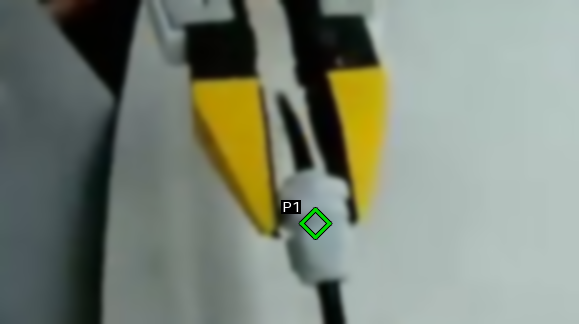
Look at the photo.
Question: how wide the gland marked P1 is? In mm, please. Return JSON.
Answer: {"answer_mm": 19}

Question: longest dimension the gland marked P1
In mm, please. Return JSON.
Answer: {"answer_mm": 32}

